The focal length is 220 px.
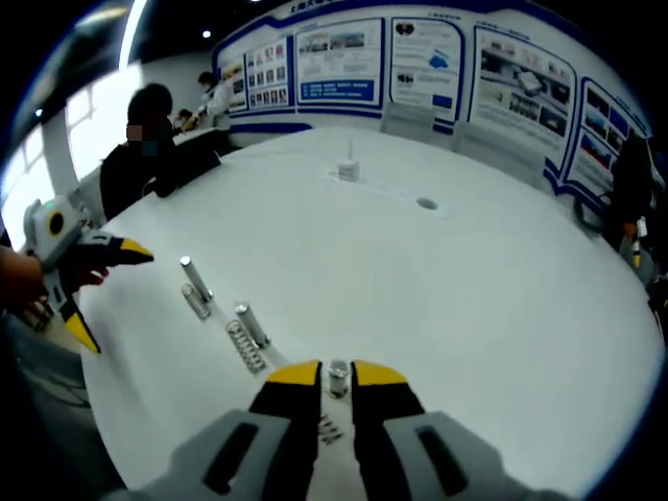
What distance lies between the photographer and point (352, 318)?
20.2 cm

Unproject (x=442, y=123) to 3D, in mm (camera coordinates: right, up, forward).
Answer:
(922, 1184, 1522)

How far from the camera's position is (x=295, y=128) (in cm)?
259.2

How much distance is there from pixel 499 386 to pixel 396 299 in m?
0.145

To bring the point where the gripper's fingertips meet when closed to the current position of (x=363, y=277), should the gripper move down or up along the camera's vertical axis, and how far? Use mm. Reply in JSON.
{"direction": "up", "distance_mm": 40}

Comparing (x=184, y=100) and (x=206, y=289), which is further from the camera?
(x=184, y=100)

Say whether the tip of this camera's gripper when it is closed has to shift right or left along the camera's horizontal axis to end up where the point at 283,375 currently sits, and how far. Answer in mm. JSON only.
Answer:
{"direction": "left", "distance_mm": 31}

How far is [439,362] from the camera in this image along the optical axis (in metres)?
0.164

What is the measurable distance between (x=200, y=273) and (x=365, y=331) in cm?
21.1

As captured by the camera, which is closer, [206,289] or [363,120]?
[206,289]

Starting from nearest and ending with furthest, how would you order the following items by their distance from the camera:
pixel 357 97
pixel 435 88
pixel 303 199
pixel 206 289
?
pixel 206 289
pixel 303 199
pixel 435 88
pixel 357 97

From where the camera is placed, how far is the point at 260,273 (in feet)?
0.798

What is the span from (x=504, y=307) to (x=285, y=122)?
326.4 cm

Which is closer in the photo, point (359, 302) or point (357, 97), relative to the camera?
point (359, 302)

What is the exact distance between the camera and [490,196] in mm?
433

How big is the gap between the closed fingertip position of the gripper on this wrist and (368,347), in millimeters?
61

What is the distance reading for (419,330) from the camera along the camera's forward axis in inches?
7.49

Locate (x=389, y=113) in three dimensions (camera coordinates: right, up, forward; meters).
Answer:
(0.452, 1.256, 1.578)

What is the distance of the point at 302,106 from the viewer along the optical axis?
2.312m

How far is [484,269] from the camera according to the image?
24.9 cm

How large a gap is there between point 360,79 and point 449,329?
94.22 inches

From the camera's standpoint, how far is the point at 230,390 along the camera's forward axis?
143 millimetres

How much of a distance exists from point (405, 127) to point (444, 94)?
509 millimetres

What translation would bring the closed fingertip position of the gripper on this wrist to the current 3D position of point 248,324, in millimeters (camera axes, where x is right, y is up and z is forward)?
(-71, 12, 24)

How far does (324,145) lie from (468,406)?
75.3cm

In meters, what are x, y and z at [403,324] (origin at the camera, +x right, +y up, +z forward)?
(0.062, -0.064, 0.196)

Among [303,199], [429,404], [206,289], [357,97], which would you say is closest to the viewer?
[429,404]
